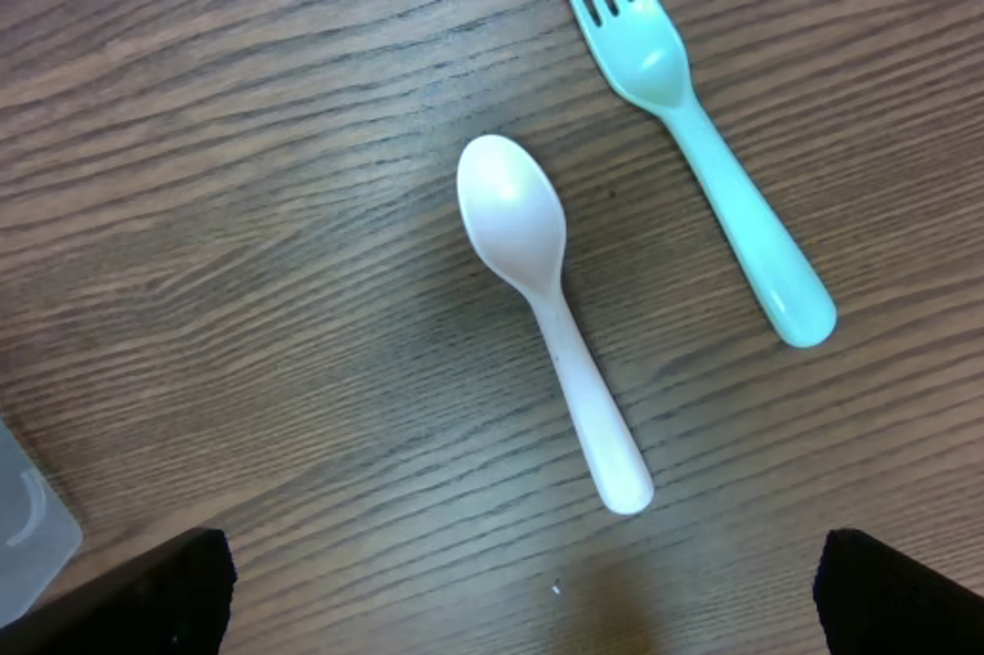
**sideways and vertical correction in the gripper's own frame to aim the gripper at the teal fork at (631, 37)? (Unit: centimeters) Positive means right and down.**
(3.5, -7.7)

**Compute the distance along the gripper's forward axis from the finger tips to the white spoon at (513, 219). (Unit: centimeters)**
12.9

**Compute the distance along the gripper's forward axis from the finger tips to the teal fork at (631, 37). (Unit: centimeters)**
14.0

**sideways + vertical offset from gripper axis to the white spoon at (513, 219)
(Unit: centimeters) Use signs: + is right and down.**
(-0.1, -2.3)

